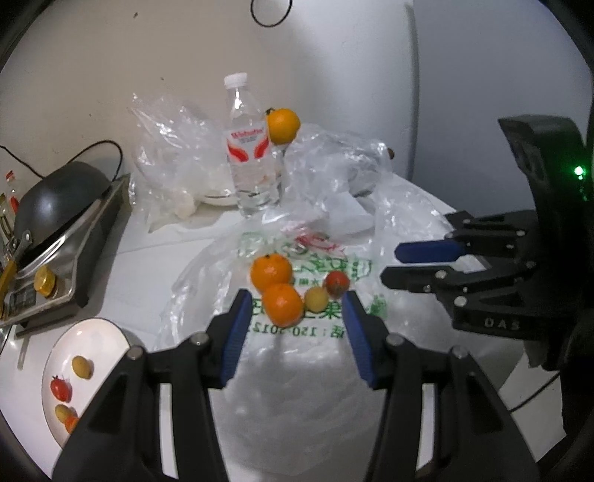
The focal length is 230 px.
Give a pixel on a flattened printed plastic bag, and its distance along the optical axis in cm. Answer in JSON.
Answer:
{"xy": [316, 334], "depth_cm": 20.0}

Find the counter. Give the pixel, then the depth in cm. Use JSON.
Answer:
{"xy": [140, 267], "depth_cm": 29.3}

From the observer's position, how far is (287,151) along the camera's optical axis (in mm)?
270

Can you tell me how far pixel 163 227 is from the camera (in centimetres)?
37.5

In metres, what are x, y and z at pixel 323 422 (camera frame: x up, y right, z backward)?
(-0.142, 0.022, -0.134)

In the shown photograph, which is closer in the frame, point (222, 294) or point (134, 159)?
point (222, 294)

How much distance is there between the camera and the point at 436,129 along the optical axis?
46.0 centimetres

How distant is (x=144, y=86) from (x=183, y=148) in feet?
1.205

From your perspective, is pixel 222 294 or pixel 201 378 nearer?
pixel 201 378

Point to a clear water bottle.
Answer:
(248, 148)

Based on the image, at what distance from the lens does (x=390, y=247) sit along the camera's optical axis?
222 millimetres

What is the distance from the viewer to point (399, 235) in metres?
0.238

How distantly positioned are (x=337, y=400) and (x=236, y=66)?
0.678 meters

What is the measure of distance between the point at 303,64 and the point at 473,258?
0.620 metres

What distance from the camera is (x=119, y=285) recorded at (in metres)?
0.263

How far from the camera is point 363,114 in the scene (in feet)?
2.137

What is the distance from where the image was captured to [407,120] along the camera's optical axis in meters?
0.719

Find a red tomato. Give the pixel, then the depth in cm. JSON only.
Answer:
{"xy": [337, 283], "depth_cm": 22.1}

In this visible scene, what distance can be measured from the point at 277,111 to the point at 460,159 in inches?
18.59

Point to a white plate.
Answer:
[107,334]

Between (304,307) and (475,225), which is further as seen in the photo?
(304,307)

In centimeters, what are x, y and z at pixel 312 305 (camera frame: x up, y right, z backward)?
(-6.3, 1.7, -20.9)

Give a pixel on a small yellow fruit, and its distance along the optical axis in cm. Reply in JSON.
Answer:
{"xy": [317, 300], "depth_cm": 20.9}
